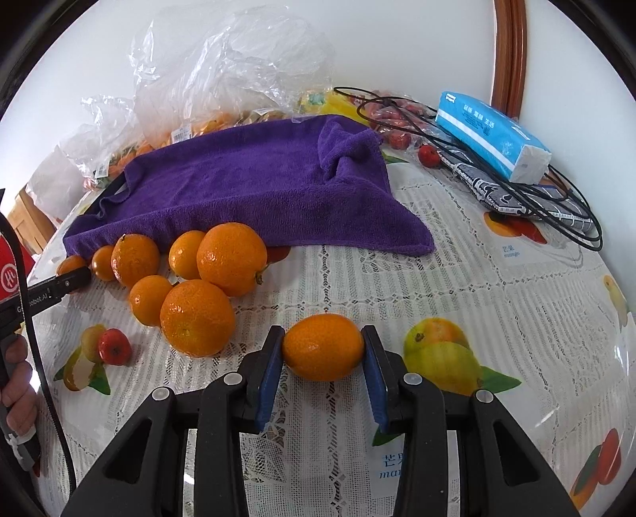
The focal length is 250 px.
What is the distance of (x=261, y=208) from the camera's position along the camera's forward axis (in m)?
0.155

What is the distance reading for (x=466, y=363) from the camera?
0.356 ft

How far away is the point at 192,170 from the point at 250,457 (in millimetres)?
320

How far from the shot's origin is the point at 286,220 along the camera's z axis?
0.524 feet

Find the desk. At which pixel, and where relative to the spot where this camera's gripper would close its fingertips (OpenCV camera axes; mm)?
(437,278), offset (73, -31, 18)

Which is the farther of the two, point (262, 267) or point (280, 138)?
point (280, 138)

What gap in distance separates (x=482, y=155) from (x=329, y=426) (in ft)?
1.031

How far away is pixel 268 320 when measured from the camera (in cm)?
13.6

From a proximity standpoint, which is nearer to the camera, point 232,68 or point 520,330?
point 520,330

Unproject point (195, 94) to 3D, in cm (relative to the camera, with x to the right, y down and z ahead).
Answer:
(-20.1, -27.7, 27.2)

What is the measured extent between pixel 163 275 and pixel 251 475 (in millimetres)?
155

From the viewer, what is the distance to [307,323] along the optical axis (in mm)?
102

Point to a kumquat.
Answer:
(323, 347)

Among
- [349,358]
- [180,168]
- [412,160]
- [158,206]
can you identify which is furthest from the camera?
[180,168]

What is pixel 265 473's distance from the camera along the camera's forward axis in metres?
0.078

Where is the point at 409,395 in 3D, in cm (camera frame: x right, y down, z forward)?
(2.7, 3.9, 6.6)

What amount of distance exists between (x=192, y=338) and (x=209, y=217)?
9.1cm

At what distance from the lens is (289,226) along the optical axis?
0.162 meters

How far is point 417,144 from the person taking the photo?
26.5 centimetres
